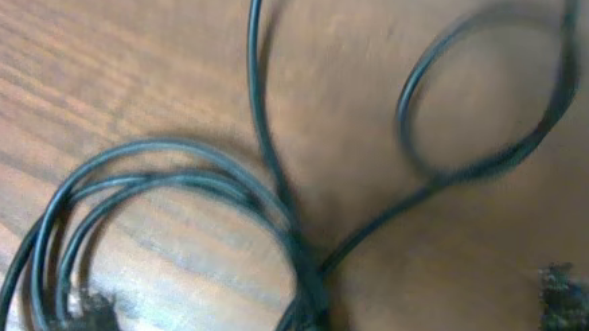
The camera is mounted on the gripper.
<question>the depth at point 254,214 (centimeters)?</question>
<answer>18.6</answer>
<question>Estimate how far from the lens point 289,123 is. (in centimeters)</question>
<answer>19.4</answer>
<question>What is the depth value of point 420,202 (centimeters)?</question>
<answer>18.5</answer>
<question>If I'm looking through this camera, how far away is point 480,275 (centimeters)?</question>
<answer>17.8</answer>
<question>Find the distance between point 417,27 and the camera. (in centimeters)</question>
<answer>20.1</answer>
<question>Depth reading at point 156,135 (centimeters)?</question>
<answer>19.4</answer>
